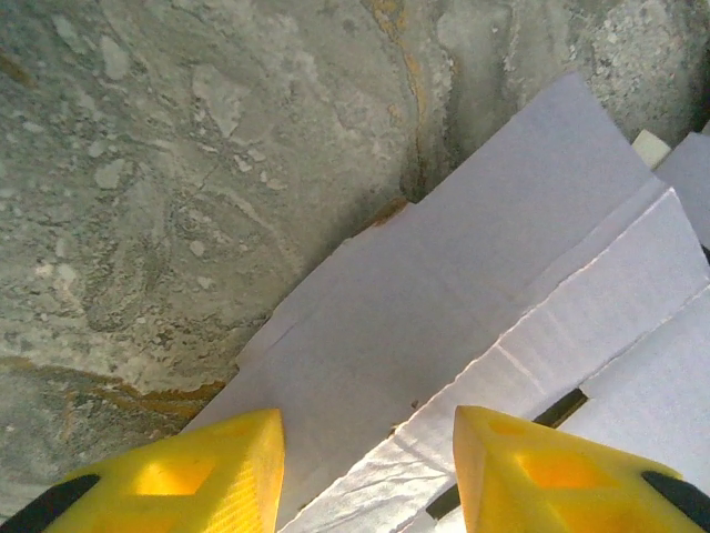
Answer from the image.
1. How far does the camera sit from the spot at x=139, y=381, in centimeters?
8.3
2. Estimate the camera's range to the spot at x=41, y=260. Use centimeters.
6.9
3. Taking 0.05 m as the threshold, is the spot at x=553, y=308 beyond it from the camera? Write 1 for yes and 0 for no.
1
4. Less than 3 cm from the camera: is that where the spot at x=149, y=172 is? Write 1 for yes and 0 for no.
0
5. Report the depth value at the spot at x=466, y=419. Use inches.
3.2
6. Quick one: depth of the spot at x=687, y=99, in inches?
4.8
